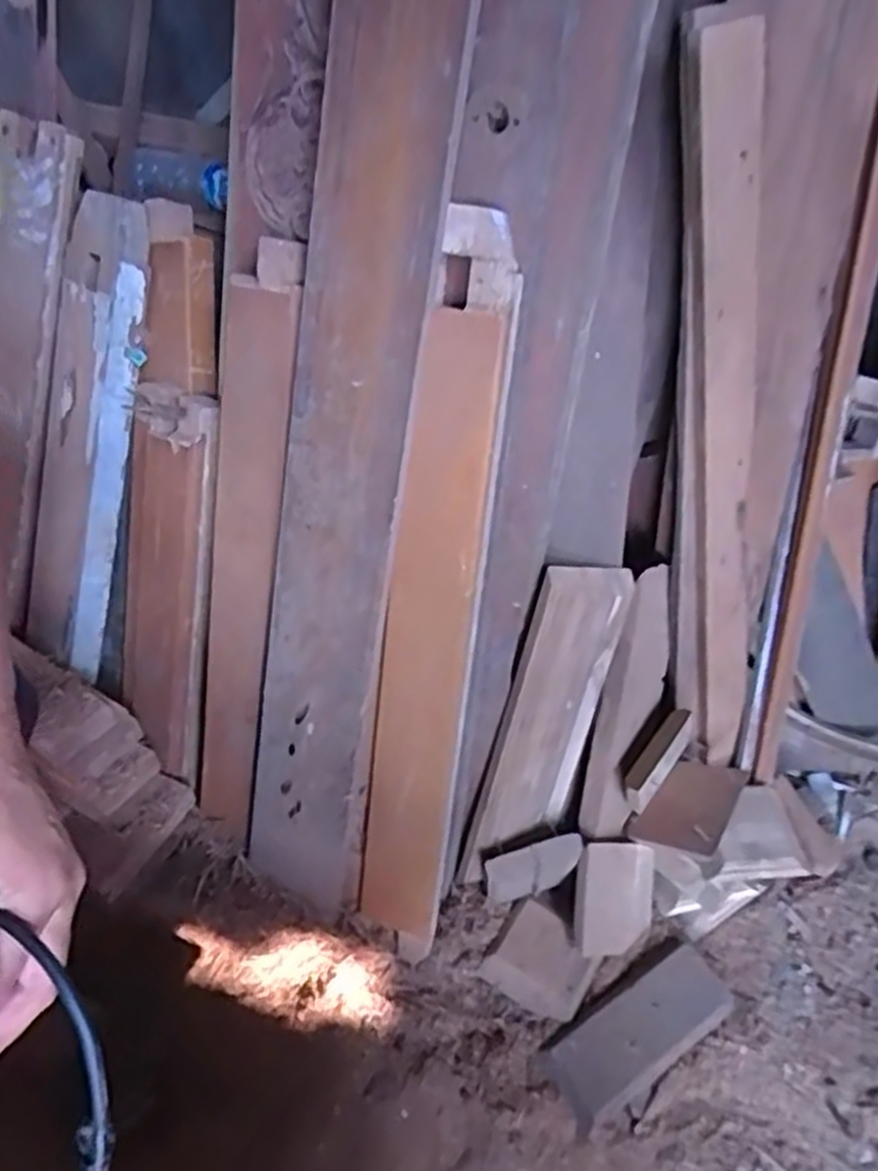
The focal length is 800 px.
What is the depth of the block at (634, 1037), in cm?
104.1
